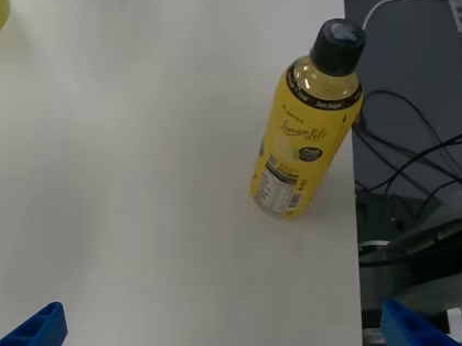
How much jaw opening does the plastic bottle require? 6.1 centimeters
